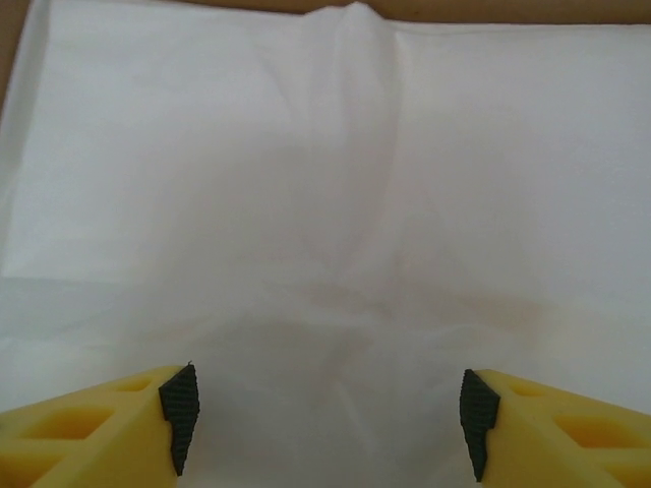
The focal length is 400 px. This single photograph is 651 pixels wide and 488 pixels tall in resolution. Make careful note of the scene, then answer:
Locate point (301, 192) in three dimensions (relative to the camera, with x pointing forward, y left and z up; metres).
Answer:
(0.109, 0.006, 0.014)

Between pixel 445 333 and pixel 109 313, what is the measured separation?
0.283 ft

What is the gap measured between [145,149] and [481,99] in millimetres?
100

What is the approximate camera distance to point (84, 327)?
10.2 cm

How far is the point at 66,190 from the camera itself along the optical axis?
0.363 ft

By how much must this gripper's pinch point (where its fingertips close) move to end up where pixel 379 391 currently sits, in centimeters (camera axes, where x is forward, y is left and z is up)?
(0.4, -1.2, -0.3)

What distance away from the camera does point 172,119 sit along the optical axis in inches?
4.50

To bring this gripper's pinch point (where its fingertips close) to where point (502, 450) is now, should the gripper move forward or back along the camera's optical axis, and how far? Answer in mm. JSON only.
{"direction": "back", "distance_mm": 20}

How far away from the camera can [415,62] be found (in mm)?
124

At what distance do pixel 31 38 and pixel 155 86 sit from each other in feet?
0.136

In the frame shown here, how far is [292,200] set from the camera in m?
0.108

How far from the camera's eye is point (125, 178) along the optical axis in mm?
111

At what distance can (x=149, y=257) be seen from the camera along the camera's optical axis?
106 millimetres

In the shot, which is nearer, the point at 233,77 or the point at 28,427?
the point at 28,427

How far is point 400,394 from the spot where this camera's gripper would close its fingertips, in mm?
18

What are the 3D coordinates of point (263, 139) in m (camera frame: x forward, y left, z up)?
(0.112, 0.017, 0.029)

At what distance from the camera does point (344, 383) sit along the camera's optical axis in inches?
3.85

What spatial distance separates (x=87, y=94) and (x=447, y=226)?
11.1 centimetres

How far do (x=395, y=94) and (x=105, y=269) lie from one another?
0.314 ft

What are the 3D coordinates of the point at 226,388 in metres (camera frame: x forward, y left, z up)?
(0.098, 0.024, -0.036)

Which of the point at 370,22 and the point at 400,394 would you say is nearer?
the point at 400,394

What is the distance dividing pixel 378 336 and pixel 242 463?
0.044m

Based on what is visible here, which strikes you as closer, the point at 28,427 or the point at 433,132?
the point at 28,427

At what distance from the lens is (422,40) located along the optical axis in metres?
0.126

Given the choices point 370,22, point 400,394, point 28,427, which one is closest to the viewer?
point 28,427

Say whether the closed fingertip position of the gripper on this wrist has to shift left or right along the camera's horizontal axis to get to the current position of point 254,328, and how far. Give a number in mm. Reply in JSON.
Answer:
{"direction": "left", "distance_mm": 19}

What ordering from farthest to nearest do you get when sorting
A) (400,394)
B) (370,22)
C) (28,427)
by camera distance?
(370,22), (400,394), (28,427)
